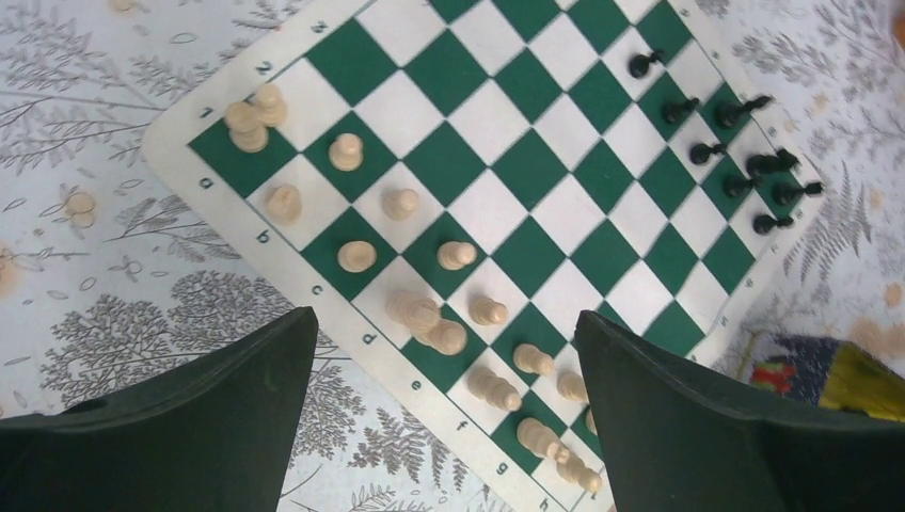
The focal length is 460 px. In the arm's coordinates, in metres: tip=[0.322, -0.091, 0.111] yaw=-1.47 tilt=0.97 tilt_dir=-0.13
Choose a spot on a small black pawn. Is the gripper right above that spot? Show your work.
Small black pawn: pixel (702, 152)
Spot straight below the gripper: (410, 311)
Gap right in the image ≈ 0.211 m
Gap up in the image ≈ 0.104 m
Image right, in the arm's axes = (cos(yaw), sin(yaw)) = (cos(-1.47), sin(-1.47)) = (0.101, -0.995)
Image up, in the arm's axes = (-sin(yaw), cos(yaw)) = (0.995, 0.101)
Move = gap right × image right + gap up × image up = 0.211 × (0.101, -0.995) + 0.104 × (0.995, 0.101) = (0.125, -0.199) m
Target = tip + move = (0.322, -0.091) + (0.125, -0.199) = (0.447, -0.290) m
Distance to move = √(0.125² + (-0.199)²) = 0.235 m
Lined up (within 0.02 m)? 0.235 ≥ 0.02, so no
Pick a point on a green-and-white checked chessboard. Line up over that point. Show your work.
Green-and-white checked chessboard: pixel (485, 93)
Spot straight below the gripper: (410, 311)
Gap right in the image ≈ 0.053 m
Gap up in the image ≈ 0.125 m
Image right, in the arm's axes = (cos(yaw), sin(yaw)) = (cos(-1.47), sin(-1.47)) = (0.101, -0.995)
Image up, in the arm's axes = (-sin(yaw), cos(yaw)) = (0.995, 0.101)
Move = gap right × image right + gap up × image up = 0.053 × (0.101, -0.995) + 0.125 × (0.995, 0.101) = (0.130, -0.040) m
Target = tip + move = (0.322, -0.091) + (0.130, -0.040) = (0.452, -0.131) m
Distance to move = √(0.130² + (-0.040)²) = 0.136 m
Already lined up (within 0.02 m)? 0.136 ≥ 0.02, so no
